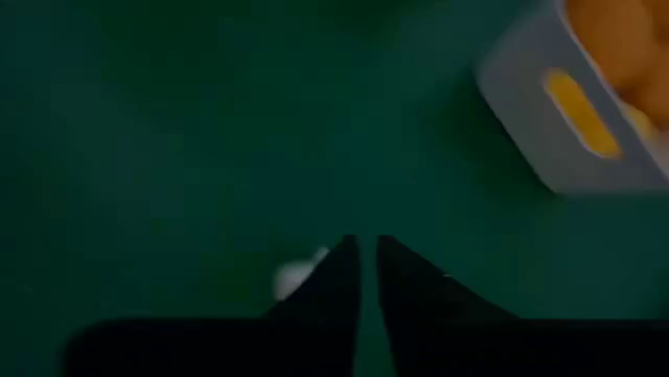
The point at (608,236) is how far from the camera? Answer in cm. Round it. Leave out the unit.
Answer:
26
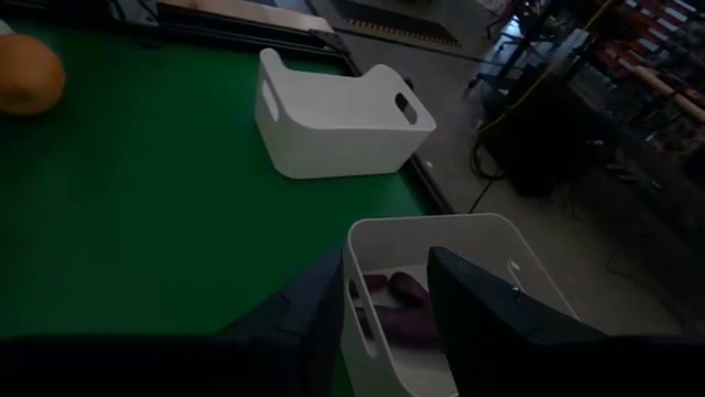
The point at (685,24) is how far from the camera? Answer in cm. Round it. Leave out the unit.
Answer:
219
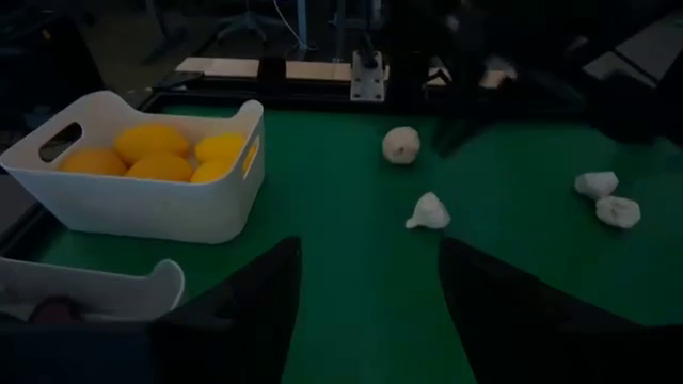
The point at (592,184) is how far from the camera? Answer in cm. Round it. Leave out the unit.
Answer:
37
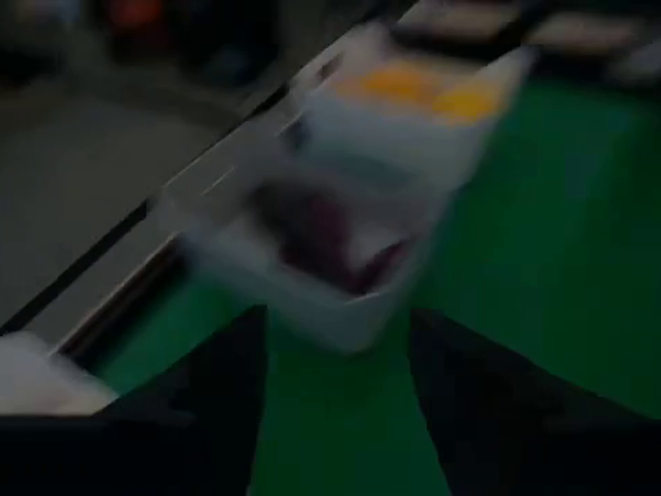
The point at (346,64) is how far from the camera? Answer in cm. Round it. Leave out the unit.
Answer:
49
